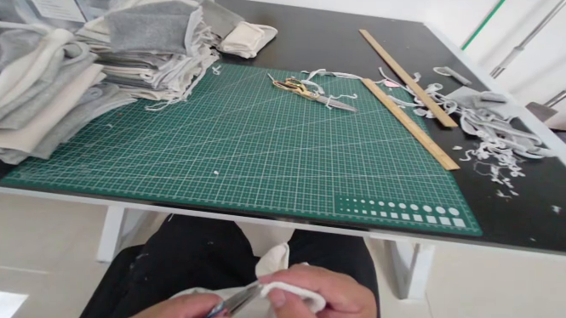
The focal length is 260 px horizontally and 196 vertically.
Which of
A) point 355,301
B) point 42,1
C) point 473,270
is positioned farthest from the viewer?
point 473,270

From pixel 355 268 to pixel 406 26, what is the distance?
3.895 ft

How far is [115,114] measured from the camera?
448 mm

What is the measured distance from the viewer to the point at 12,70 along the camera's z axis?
32.5 centimetres

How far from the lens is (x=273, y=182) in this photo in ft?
1.25

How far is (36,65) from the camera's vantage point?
13.31 inches

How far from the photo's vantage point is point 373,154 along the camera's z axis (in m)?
0.44

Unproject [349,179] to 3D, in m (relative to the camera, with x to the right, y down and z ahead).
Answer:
(0.099, 0.038, 0.398)

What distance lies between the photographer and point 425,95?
0.59 meters

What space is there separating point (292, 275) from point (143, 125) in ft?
1.24

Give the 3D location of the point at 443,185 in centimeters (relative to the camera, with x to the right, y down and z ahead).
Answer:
(24.5, 5.2, 40.9)

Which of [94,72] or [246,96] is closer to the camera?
[94,72]

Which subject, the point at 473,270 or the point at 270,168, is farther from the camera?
the point at 473,270

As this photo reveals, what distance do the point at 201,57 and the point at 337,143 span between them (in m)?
0.43

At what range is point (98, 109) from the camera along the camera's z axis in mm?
433

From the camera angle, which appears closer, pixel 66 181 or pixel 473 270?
pixel 66 181

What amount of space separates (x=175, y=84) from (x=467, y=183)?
1.868 ft

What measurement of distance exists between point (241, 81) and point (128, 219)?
2.635 ft

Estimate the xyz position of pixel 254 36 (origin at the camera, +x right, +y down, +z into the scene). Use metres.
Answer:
(-0.078, -0.435, 0.641)

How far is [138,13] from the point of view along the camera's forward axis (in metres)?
0.38

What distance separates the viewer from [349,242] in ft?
1.70

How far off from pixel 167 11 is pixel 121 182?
0.38m

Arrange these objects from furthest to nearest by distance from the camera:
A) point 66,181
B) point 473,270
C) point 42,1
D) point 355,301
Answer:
point 473,270 → point 42,1 → point 66,181 → point 355,301
